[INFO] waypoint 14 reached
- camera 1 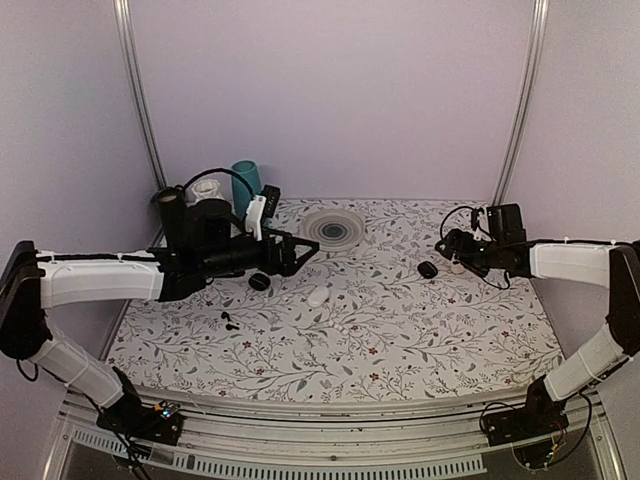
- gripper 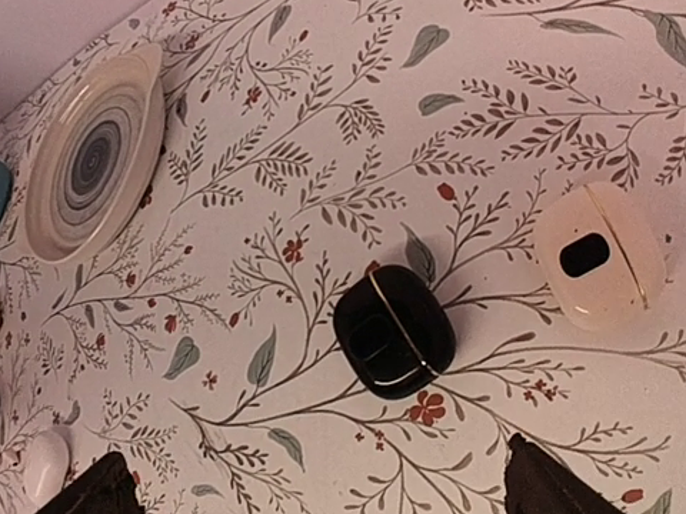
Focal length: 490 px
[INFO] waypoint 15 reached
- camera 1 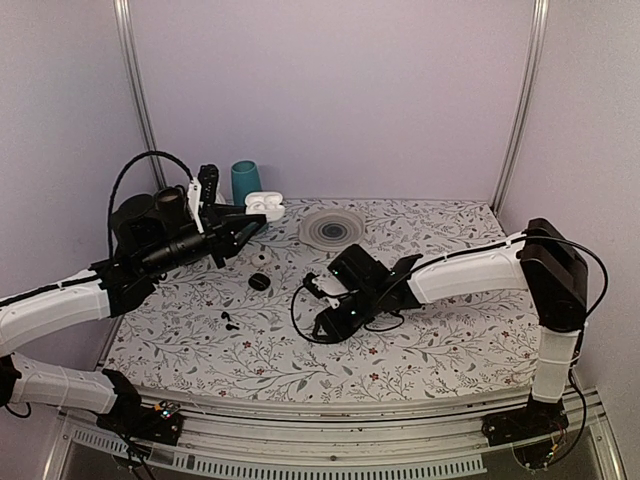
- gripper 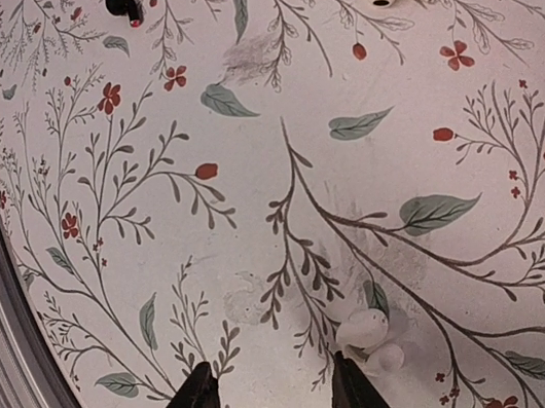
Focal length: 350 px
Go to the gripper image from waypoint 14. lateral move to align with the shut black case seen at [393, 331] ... Right by 3.1 centimetres
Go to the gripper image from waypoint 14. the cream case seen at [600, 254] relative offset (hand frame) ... Right by 10.1 centimetres, up by 1.5 centimetres and forward by 7.1 centimetres
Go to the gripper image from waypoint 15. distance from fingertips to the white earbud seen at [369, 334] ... 3.8 centimetres
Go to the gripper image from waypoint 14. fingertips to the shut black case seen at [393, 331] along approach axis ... 9.0 centimetres
